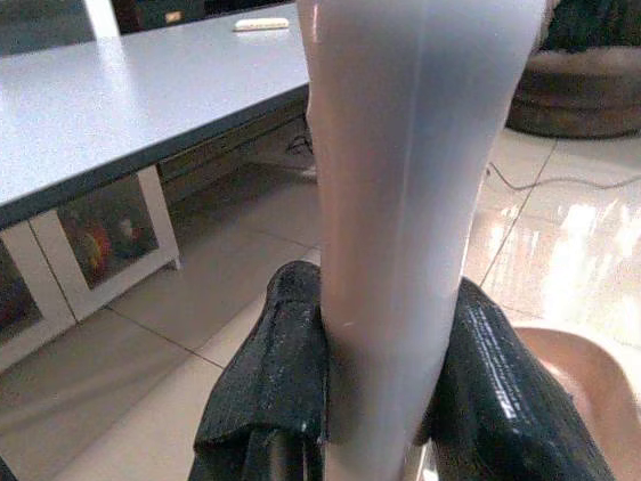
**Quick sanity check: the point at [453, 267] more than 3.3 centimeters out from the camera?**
Yes

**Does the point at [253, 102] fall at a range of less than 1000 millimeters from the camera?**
Yes

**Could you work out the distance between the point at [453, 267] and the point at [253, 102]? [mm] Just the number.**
499

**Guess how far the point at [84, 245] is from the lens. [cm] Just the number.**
109.4

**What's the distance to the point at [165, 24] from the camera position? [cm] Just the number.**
121.5

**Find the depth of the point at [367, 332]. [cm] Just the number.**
6.3

